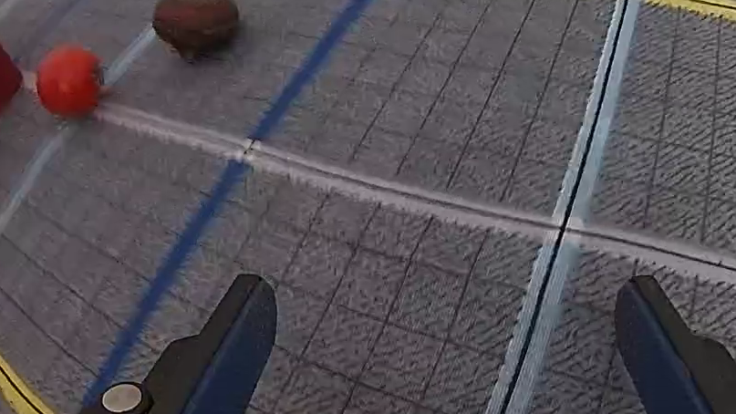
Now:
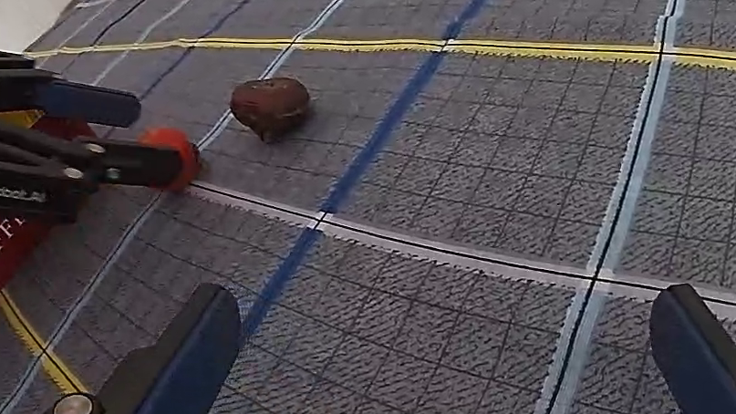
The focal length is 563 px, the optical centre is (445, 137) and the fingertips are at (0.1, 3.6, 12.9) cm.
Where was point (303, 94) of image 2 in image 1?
[232, 10]
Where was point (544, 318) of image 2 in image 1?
[508, 272]
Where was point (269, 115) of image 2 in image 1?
[193, 31]
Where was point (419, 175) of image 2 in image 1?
[361, 102]
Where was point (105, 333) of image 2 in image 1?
[11, 279]
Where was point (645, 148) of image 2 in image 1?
[613, 87]
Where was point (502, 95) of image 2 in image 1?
[454, 20]
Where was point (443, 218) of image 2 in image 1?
[388, 152]
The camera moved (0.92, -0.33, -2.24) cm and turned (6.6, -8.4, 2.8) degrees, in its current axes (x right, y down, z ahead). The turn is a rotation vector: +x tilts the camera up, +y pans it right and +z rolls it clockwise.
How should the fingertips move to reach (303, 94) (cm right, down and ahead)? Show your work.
In image 1: (232, 10)
Lens distortion: too large to triangulate
Depth ≈ 25.2 cm
Right of the camera ≈ -6.5 cm
Down from the camera ≈ -2.0 cm
From the fingertips = (right, down, depth) − fingertips = (-6.5, -2.0, 25.2) − (0.1, 3.6, 12.9) = (-6.6, -5.6, 12.3) cm
Is that point where the fingertips would close? no
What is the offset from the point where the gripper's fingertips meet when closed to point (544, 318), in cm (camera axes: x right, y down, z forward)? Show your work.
In image 1: (508, 272)
Lens distortion: small
With the camera's turn undone = (508, 272) rotated by (-6.6, 8.4, -2.8) degrees = (606, 342)
Disparity in x = 606 − 544 = 62 px
Pixels from centre = 606 − 445 = 161 px
Depth = (focal length × move right − pixels from centre × move ahead) / disparity = (563 × 0.92 − 161 × (-2.24)) / 62 = (517.96 − (-360.64)) / 62 = 878.6 / 62 = 14.2 cm
Right of the camera ≈ 2.6 cm
Down from the camera ≈ 4.8 cm
From the fingertips = (right, down, depth) − fingertips = (2.6, 4.8, 14.2) − (0.1, 3.6, 12.9) = (2.5, 1.2, 1.3) cm
Is that point where the fingertips would close? maybe
